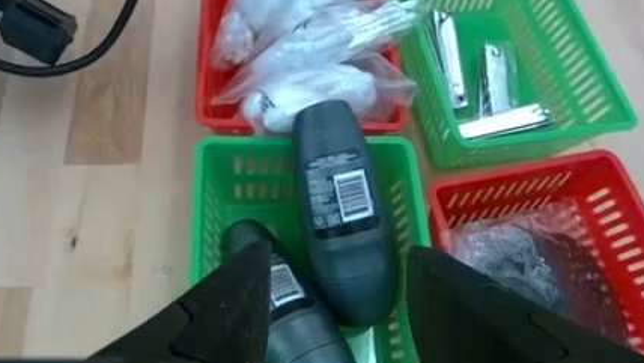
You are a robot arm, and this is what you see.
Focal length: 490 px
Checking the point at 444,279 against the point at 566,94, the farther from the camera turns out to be the point at 566,94.
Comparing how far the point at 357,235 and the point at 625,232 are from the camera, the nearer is the point at 357,235.
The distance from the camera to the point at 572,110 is 32.5cm.
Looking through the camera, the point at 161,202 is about 28.6cm away.
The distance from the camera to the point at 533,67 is 35.5cm.
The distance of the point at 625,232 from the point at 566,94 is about 10.2cm.
